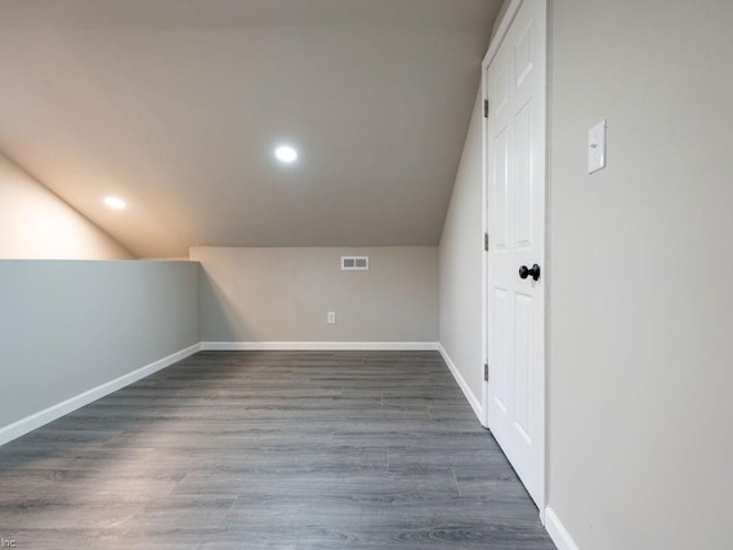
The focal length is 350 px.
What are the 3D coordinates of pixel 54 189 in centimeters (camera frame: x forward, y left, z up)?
(341, 289, 79)

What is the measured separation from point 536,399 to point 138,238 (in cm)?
430

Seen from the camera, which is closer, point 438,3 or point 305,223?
point 438,3

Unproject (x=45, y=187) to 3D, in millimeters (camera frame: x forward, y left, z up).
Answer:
(3385, 2948, 811)

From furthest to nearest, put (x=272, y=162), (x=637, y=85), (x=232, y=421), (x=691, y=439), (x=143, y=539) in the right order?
(x=272, y=162), (x=232, y=421), (x=143, y=539), (x=637, y=85), (x=691, y=439)

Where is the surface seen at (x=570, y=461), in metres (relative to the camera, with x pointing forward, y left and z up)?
(1.13, -0.67, -0.61)

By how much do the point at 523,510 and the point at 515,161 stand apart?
1.47m

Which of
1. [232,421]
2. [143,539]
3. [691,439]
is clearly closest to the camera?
[691,439]

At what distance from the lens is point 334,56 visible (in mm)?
2203

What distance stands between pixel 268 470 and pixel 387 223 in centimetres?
251

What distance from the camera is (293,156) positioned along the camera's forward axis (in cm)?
287

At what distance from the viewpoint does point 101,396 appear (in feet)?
8.84

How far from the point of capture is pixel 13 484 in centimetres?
163

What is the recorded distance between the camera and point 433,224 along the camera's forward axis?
3609 mm

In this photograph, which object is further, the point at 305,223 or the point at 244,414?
the point at 305,223

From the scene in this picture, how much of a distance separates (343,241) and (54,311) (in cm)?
245

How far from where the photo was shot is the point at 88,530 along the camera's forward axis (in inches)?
53.6

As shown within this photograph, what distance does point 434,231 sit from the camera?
371 cm

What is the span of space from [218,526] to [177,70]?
2.56 metres

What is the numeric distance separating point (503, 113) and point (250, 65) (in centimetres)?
161

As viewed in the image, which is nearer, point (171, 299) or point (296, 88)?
point (296, 88)

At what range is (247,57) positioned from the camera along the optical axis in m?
2.24

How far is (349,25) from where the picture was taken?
2058 mm
